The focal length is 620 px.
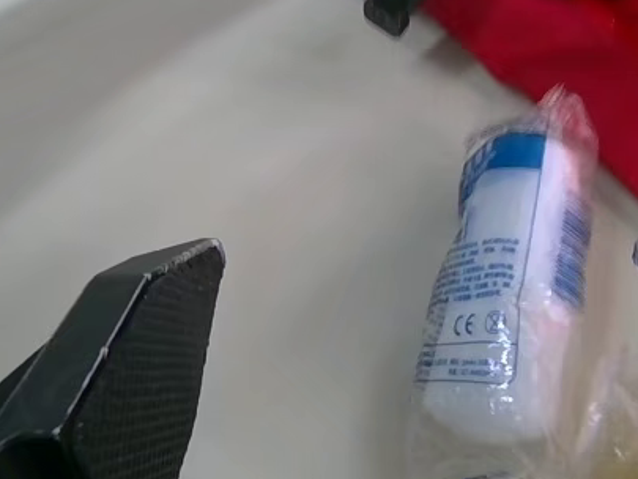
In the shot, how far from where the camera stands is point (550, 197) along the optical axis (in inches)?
5.19

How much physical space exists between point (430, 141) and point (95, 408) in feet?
0.417

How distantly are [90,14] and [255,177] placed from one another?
103 mm

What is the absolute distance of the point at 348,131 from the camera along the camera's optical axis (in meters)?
0.176

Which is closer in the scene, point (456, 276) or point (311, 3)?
point (456, 276)

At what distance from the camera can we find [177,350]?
0.268ft

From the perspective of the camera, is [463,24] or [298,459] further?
[463,24]

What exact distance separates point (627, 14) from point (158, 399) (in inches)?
6.15

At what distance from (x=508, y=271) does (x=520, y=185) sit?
0.070ft

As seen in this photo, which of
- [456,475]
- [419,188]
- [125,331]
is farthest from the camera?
[419,188]

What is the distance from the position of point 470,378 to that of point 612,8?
11.4 cm

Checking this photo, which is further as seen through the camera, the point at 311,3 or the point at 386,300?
the point at 311,3

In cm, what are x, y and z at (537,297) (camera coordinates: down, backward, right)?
(1.2, -12.2, 4.5)

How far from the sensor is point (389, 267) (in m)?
0.153

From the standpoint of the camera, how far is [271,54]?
0.196 metres

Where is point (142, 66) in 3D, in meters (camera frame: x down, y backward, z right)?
(-0.057, -0.206, -0.058)

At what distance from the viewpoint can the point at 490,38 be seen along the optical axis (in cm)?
17.5

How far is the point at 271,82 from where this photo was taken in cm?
19.1

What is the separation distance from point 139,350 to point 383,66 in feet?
0.448

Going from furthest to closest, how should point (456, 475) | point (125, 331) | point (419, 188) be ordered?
point (419, 188) → point (456, 475) → point (125, 331)

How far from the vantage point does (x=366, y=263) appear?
0.155m

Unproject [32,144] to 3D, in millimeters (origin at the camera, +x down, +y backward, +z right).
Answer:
(-30, -201, -90)

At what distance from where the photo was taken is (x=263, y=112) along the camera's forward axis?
0.185m
